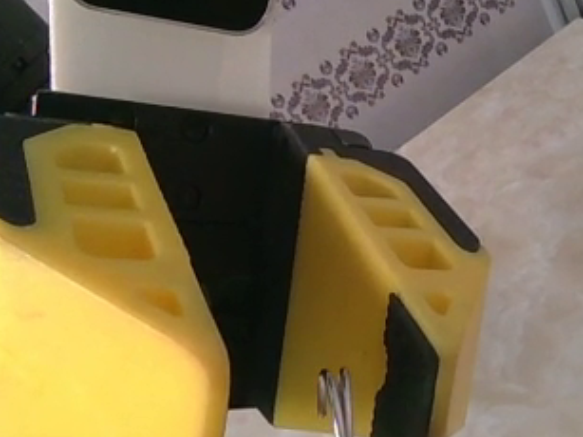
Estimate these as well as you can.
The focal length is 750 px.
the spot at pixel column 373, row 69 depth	30.5 in
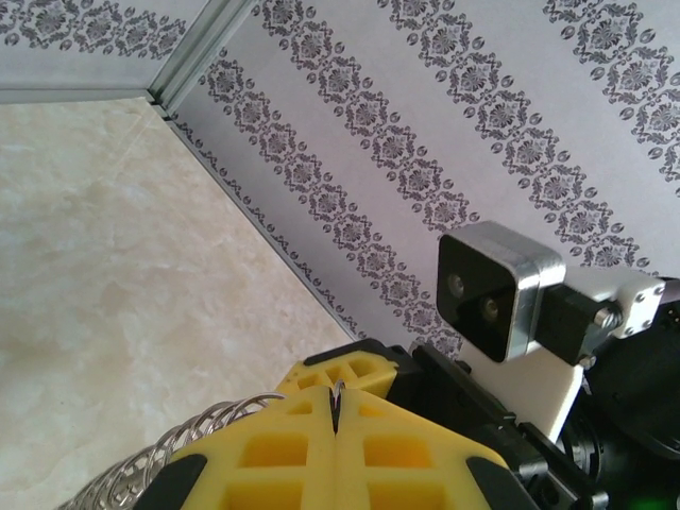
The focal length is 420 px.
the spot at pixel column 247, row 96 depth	24.7 in
